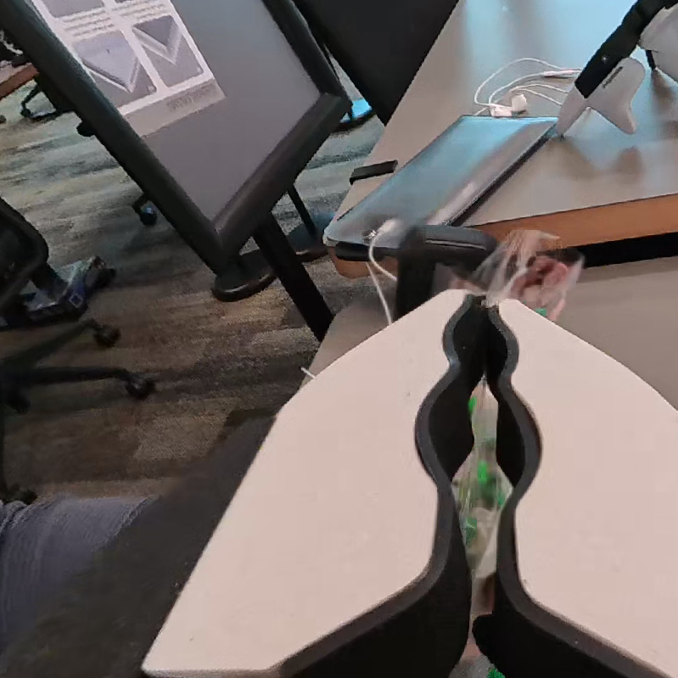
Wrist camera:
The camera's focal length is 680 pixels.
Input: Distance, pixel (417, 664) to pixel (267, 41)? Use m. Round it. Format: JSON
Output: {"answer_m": 0.57}
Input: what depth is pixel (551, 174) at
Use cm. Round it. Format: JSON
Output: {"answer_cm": 52}
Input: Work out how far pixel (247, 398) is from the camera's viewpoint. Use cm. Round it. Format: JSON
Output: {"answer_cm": 183}
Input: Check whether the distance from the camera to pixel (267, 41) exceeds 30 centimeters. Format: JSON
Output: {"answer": true}
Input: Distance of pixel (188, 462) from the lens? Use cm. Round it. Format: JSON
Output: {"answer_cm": 174}
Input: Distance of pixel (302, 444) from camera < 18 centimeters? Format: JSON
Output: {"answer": true}
